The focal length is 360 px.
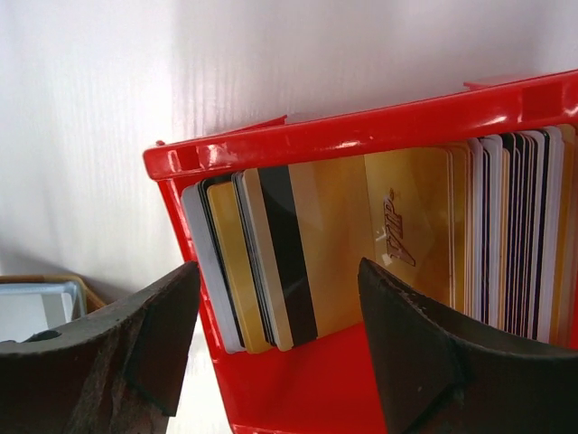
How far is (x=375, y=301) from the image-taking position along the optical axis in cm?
12.4

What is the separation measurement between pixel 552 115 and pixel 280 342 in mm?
136

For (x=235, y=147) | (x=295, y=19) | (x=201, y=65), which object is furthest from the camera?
(x=201, y=65)

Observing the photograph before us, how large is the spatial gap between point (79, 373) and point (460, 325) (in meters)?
0.079

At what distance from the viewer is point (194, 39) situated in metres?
0.172

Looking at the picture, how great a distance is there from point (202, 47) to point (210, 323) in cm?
13.5

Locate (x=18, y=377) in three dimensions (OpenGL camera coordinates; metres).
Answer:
(-0.036, -0.021, -0.046)

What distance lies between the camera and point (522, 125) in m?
0.084

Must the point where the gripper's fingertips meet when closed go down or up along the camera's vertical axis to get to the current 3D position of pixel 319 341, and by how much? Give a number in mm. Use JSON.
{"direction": "down", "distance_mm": 38}

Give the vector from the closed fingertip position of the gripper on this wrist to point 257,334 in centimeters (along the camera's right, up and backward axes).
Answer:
(-1.1, -3.4, -1.9)

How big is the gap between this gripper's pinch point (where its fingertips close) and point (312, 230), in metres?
0.022

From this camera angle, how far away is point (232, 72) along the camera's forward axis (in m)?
0.171

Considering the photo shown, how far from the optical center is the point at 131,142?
205 millimetres

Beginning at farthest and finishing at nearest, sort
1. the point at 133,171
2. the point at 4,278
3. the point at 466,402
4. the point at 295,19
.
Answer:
the point at 4,278 → the point at 133,171 → the point at 295,19 → the point at 466,402

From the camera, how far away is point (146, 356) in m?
0.089

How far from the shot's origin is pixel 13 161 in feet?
0.794

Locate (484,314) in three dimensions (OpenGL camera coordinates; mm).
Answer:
(75, -36, -134)

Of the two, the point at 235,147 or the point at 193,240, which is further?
the point at 193,240

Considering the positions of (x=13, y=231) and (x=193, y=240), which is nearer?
(x=193, y=240)

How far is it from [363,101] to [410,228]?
6.0cm

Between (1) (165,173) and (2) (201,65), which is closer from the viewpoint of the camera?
(1) (165,173)

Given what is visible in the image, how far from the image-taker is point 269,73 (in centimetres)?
16.6

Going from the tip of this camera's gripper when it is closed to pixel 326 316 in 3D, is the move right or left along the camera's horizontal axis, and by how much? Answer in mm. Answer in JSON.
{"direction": "right", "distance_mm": 22}

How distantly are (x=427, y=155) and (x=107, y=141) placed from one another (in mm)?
181

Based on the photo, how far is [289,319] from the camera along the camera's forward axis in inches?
6.48

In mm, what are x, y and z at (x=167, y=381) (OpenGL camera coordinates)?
(-36, -48, -105)

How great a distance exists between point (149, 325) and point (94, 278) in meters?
0.199
